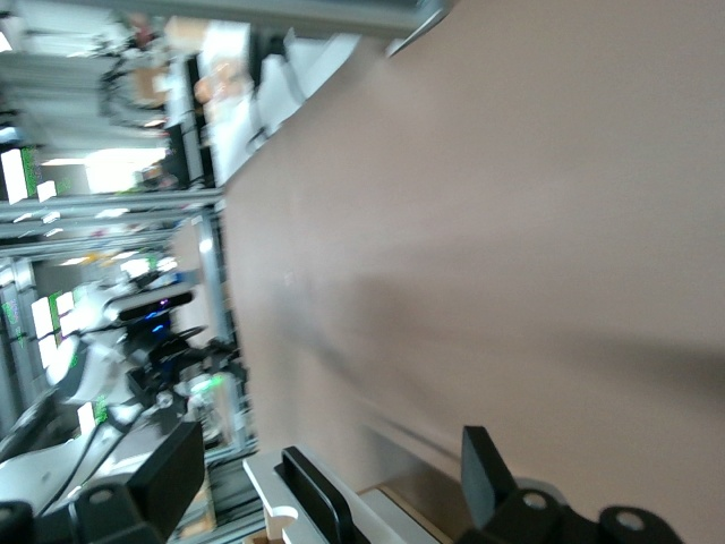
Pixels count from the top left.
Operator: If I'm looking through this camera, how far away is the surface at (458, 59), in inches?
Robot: 14.9in
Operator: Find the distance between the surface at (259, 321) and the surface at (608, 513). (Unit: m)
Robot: 1.146m
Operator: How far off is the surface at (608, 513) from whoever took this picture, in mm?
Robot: 100mm
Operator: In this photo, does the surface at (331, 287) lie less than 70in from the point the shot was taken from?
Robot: yes
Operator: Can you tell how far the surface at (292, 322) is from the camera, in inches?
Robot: 36.3in
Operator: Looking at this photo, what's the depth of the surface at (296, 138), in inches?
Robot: 29.4in
